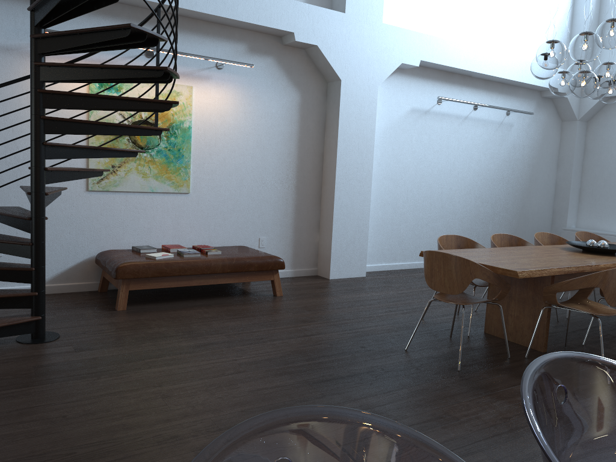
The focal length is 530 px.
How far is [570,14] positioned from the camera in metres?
9.50

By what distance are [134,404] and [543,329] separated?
10.6 ft

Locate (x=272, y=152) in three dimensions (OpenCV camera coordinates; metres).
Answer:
(-0.44, -0.97, 6.62)

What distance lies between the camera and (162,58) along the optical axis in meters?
5.77

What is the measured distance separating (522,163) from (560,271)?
5720 mm

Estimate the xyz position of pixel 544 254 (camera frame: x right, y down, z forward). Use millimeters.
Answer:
(2117, 212, 4770)

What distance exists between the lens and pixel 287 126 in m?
6.70

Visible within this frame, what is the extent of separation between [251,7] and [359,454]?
232 inches

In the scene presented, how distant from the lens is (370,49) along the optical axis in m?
6.87

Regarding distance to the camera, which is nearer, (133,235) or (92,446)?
(92,446)

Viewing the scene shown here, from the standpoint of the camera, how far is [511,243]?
18.9 ft

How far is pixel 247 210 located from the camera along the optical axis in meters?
6.54

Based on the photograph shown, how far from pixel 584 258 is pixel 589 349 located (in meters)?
0.78

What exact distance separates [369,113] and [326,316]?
3.06 meters

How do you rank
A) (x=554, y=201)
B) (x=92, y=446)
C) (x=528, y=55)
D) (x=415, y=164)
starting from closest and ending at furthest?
(x=92, y=446) < (x=415, y=164) < (x=528, y=55) < (x=554, y=201)

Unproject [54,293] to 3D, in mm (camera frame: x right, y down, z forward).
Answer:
(-2596, 638, 5463)

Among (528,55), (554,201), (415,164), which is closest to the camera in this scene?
(415,164)

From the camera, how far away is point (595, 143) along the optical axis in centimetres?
953

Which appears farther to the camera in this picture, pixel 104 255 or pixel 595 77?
pixel 104 255

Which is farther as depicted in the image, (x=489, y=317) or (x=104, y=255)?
(x=104, y=255)

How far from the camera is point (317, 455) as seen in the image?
790mm

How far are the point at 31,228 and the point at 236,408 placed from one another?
2.13m

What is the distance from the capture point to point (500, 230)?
9.17 meters
